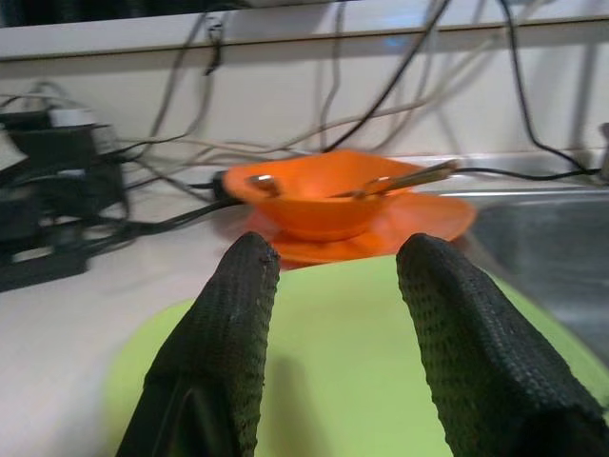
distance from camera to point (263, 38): 49.1 cm
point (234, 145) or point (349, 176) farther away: Point (234, 145)
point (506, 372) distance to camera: 5.8 cm
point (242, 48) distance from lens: 51.2 cm
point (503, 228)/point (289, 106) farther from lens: Point (289, 106)
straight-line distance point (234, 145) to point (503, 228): 37.4 cm
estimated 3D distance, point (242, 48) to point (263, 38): 3.7 cm
